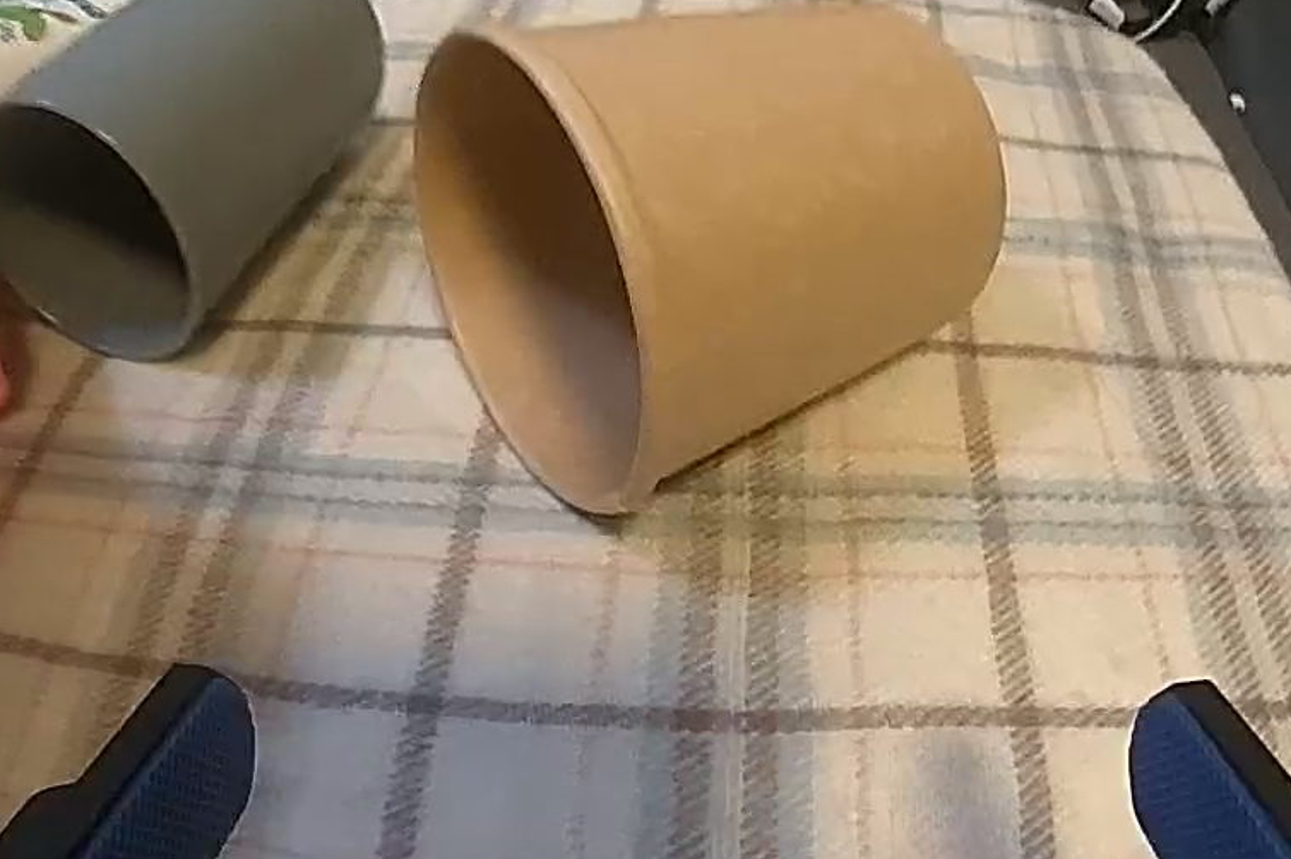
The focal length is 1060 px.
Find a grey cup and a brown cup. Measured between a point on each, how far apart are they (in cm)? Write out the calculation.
Grey cup: pixel (130, 233), depth ≈ 24.5 cm
Brown cup: pixel (682, 225), depth ≈ 15.1 cm
Offset in the image plane ≈ 14.6 cm
Depth offset = 24.5 − 15.1 = 9.4 cm
Straight-line distance = √(offset in the image plane² + depth offset²) = √(14.6² + 9.4²) = 17.4 cm
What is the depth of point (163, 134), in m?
0.199
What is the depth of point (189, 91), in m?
0.207
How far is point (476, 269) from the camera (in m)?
0.222
